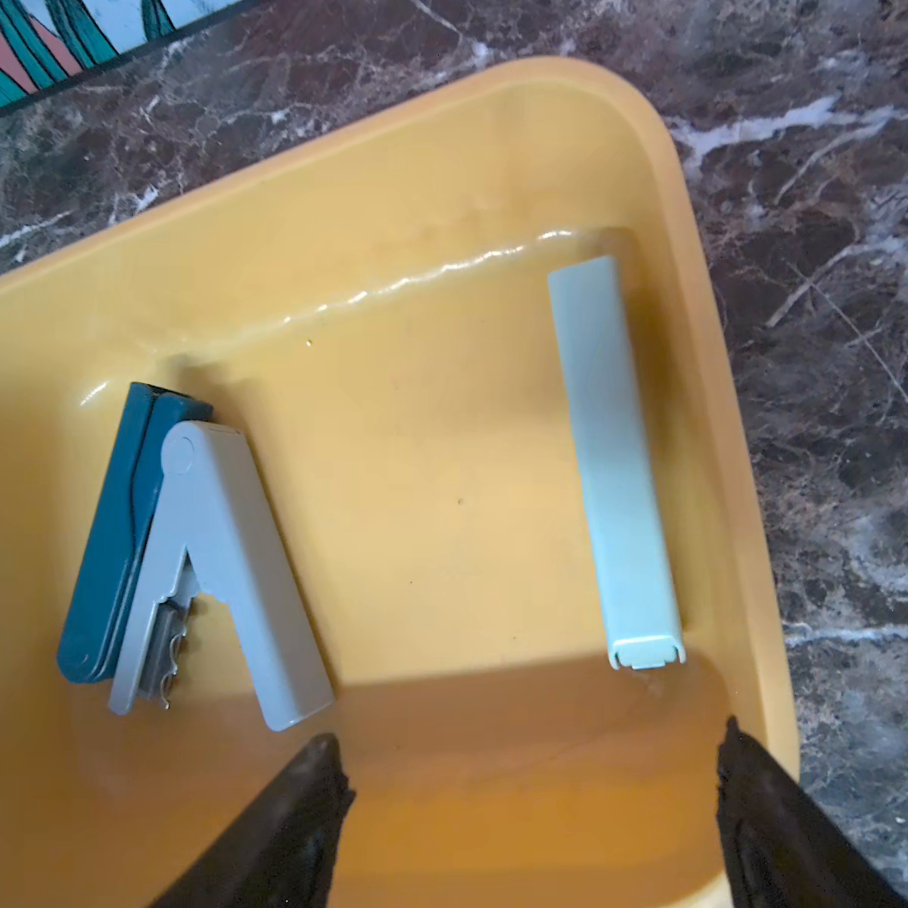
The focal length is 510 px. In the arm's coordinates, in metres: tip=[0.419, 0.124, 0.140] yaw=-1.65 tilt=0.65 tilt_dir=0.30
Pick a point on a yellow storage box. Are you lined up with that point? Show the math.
Yellow storage box: at (436, 393)
Spot straight below the gripper: (606, 638)
Gap right in the image ≈ -0.078 m
Gap up in the image ≈ 0.100 m
Image right, in the arm's axes = (cos(yaw), sin(yaw)) = (cos(-1.65), sin(-1.65)) = (-0.079, -0.997)
Image up, in the arm's axes = (-sin(yaw), cos(yaw)) = (0.997, -0.079)
Move = gap right × image right + gap up × image up = -0.078 × (-0.079, -0.997) + 0.100 × (0.997, -0.079) = (0.106, 0.070) m
Goal = tip + move = (0.419, 0.124) + (0.106, 0.070) = (0.525, 0.194) m
Distance to move = √(0.106² + 0.070²) = 0.127 m
Lined up (within 0.02 m)? 0.127 ≥ 0.02, so no
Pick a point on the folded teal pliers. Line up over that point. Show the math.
Folded teal pliers: at (113, 551)
Spot straight below the gripper: (606, 638)
Gap right in the image ≈ -0.237 m
Gap up in the image ≈ 0.029 m
Image right, in the arm's axes = (cos(yaw), sin(yaw)) = (cos(-1.65), sin(-1.65)) = (-0.079, -0.997)
Image up, in the arm's axes = (-sin(yaw), cos(yaw)) = (0.997, -0.079)
Move = gap right × image right + gap up × image up = -0.237 × (-0.079, -0.997) + 0.029 × (0.997, -0.079) = (0.048, 0.234) m
Goal = tip + move = (0.419, 0.124) + (0.048, 0.234) = (0.467, 0.358) m
Distance to move = √(0.048² + 0.234²) = 0.239 m
Already lined up (within 0.02 m)? 0.239 ≥ 0.02, so no
